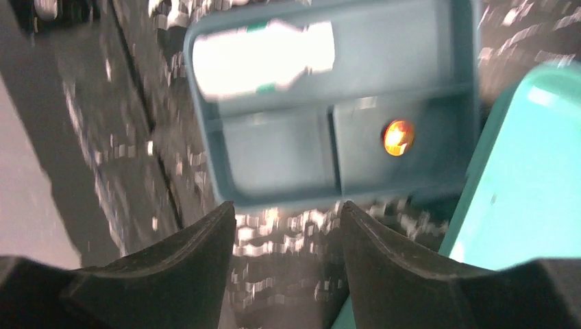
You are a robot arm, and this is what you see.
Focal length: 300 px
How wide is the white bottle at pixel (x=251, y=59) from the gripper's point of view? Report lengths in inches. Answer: 1.8
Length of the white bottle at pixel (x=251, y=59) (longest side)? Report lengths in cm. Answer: 10.3
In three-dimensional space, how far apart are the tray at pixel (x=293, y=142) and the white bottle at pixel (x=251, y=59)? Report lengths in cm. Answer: 8.1
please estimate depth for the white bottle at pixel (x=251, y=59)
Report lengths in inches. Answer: 8.4
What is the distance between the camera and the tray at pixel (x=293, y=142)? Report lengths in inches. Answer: 10.4
